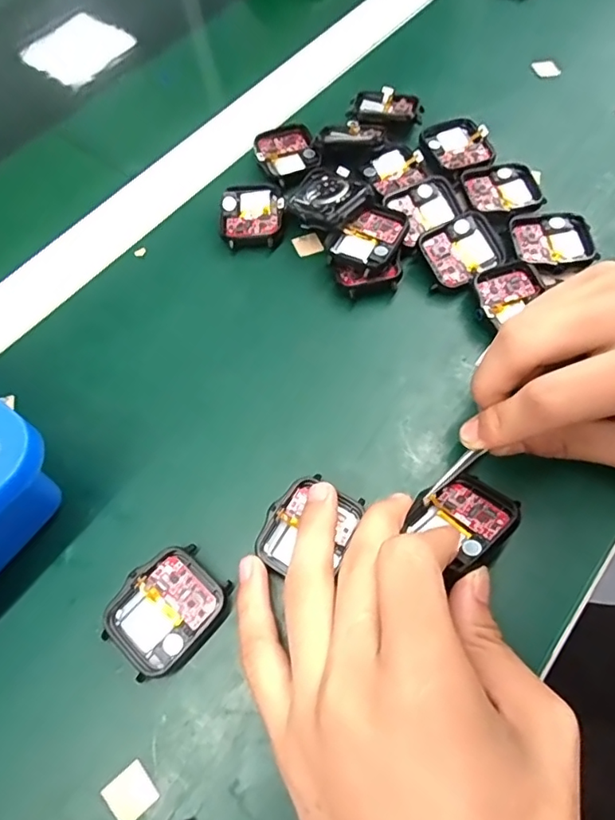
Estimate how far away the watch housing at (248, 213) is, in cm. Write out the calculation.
Edge pixels: (252, 185), (252, 245)
Actual span: about 3.5 cm
Span in the image = 245 - 185 = 60 px
Focal length: about 520 px
Depth = focal length * actual span / span in the image = 520 * 3.5 / 60 = 30.3 cm
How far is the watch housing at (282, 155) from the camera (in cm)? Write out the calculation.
Edge pixels: (257, 161), (312, 139)
Actual span: about 3.8 cm
Span in the image = sqrt((312 - 257)^2 + (161 - 139)^2) = 59 px
Depth = focal length * actual span / span in the image = 520 * 3.8 / 59 = 33.5 cm
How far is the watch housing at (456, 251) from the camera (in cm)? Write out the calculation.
Edge pixels: (429, 268), (496, 234)
Actual span: about 4.1 cm
Span in the image = sqrt((496 - 429)^2 + (268 - 234)^2) = 75 px
Depth = focal length * actual span / span in the image = 520 * 4.1 / 75 = 28.4 cm
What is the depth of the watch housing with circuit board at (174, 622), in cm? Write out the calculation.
Edge pixels: (101, 639), (197, 549)
Actual span: about 5.5 cm
Span in the image = sqrt((197 - 101)^2 + (639 - 549)^2) = 132 px
Depth = focal length * actual span / span in the image = 520 * 5.5 / 132 = 21.7 cm
